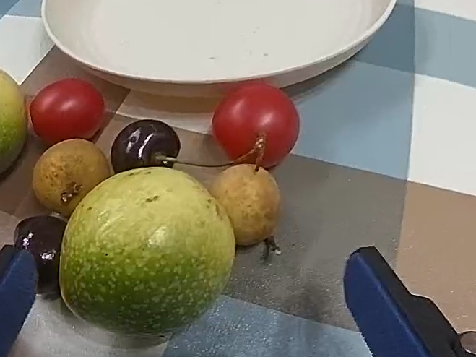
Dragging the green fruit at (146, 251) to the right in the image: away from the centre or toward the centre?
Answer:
Toward the centre.
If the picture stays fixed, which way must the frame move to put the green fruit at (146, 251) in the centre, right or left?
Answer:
Left.
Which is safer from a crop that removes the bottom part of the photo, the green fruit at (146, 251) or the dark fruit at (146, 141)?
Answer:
The dark fruit.
